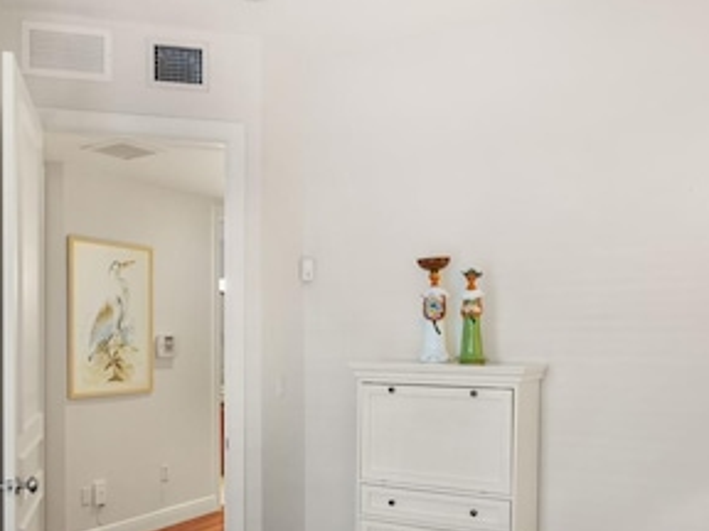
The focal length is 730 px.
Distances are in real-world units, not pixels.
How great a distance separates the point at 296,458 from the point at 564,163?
1815mm

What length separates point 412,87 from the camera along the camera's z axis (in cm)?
340

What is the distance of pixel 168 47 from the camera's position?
10.9 ft

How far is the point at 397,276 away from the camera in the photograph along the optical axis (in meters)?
3.36

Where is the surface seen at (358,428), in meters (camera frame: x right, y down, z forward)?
(0.01, 0.68, 2.97)

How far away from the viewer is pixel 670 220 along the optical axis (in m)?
2.84

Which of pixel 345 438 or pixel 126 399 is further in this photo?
pixel 126 399

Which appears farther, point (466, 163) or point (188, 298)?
point (188, 298)

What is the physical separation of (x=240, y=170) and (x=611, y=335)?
175 cm

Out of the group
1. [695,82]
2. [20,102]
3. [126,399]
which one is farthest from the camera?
[126,399]

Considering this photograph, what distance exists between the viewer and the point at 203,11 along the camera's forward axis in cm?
317

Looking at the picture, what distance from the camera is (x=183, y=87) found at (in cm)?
332

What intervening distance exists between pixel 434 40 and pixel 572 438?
1825mm

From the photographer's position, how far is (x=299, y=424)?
11.5 feet

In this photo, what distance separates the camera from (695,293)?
2.77 m

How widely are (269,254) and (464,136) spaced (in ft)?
3.32

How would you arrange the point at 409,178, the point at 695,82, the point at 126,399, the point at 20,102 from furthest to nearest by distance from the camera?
the point at 126,399
the point at 409,178
the point at 695,82
the point at 20,102

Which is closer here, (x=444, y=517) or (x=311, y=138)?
(x=444, y=517)

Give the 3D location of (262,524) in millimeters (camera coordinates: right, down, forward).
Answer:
(-425, 1190, 3215)

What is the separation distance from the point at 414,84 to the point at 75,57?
1470 mm

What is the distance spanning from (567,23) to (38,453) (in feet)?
8.80

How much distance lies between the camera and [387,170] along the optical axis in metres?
3.42

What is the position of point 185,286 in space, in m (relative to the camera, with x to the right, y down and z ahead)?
(-1.21, 0.16, 5.18)
